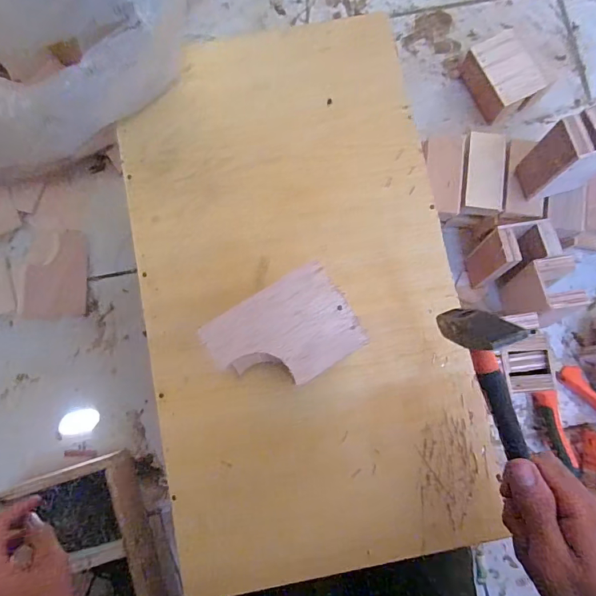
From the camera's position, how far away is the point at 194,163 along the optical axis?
0.412 meters

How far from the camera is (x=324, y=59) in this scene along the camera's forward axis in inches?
17.09

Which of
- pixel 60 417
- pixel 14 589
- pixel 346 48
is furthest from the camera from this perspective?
pixel 60 417

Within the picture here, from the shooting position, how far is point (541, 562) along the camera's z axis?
24.1 centimetres

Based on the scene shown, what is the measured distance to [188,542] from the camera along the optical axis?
1.150 feet

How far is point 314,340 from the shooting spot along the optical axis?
287 mm

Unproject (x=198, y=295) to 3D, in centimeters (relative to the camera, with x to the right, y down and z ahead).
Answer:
(-9.7, -0.2, 39.3)

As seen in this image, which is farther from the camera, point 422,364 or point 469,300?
point 469,300

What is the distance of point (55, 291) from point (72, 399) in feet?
0.451

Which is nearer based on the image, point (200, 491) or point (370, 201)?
point (200, 491)

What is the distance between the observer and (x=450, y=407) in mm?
377

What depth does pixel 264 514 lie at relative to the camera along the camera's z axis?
354mm

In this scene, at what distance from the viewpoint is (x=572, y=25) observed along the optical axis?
1.955 ft

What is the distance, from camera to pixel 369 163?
419 millimetres

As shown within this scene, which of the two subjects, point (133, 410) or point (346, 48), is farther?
point (133, 410)

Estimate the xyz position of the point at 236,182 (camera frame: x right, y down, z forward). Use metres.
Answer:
(-0.062, -0.115, 0.414)

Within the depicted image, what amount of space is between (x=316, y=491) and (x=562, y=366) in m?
0.347

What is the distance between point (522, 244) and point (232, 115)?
344mm

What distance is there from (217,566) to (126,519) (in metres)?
0.146

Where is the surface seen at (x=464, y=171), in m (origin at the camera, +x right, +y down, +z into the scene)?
(0.193, -0.146, 0.481)

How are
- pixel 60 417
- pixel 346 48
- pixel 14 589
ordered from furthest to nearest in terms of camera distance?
1. pixel 60 417
2. pixel 346 48
3. pixel 14 589

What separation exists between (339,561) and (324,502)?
0.165 feet

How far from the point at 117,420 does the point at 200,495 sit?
0.630 ft
